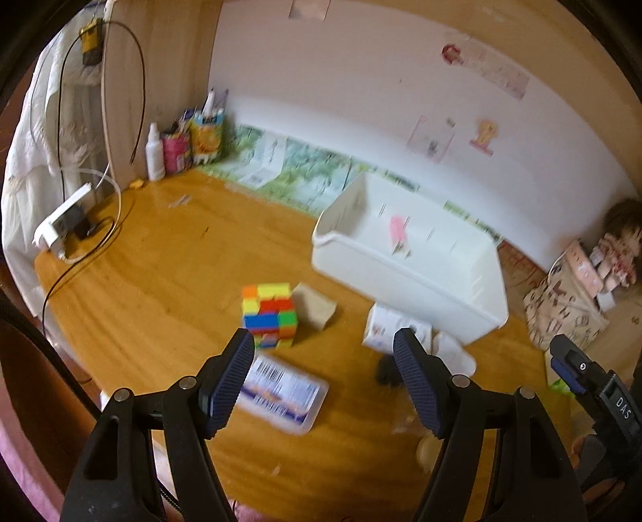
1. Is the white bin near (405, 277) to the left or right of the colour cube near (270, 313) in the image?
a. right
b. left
a. right
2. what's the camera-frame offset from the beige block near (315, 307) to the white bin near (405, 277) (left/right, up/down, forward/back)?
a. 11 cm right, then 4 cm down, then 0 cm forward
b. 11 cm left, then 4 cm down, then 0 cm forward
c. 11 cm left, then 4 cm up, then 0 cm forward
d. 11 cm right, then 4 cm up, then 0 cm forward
d. 11 cm right, then 4 cm up, then 0 cm forward
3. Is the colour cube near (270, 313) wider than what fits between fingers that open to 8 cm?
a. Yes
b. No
b. No
